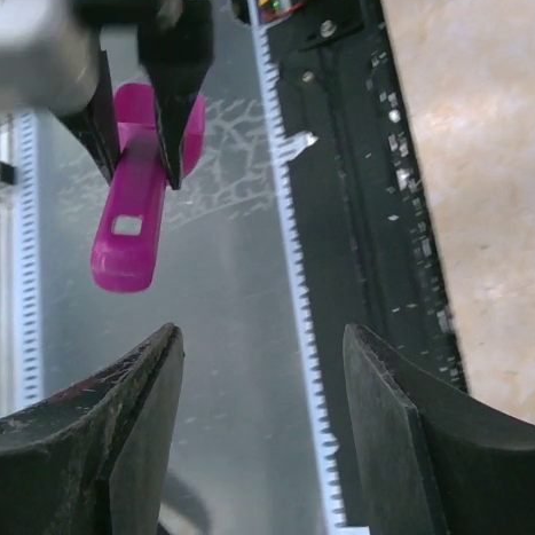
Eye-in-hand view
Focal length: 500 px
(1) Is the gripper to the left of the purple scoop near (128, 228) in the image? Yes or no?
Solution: no
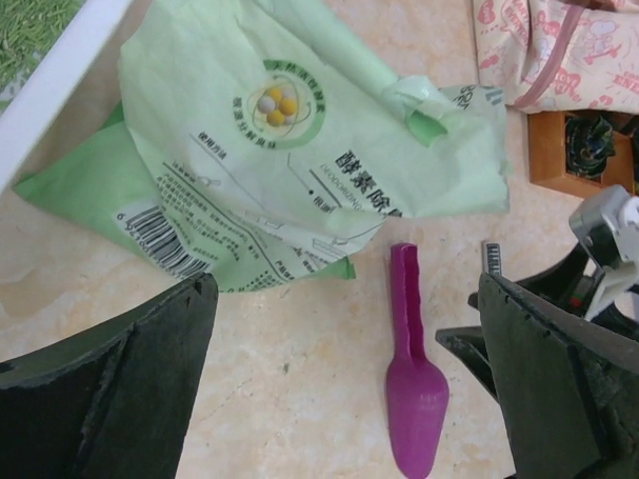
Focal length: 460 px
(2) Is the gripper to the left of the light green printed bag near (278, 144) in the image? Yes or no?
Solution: no
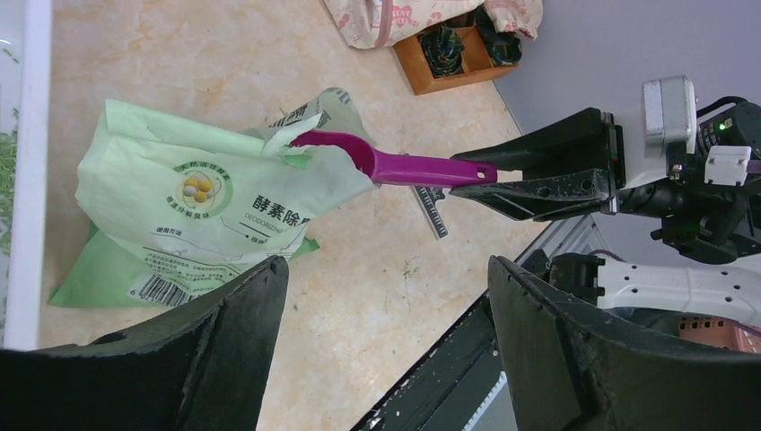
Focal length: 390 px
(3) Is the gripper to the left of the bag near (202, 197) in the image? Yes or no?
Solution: no
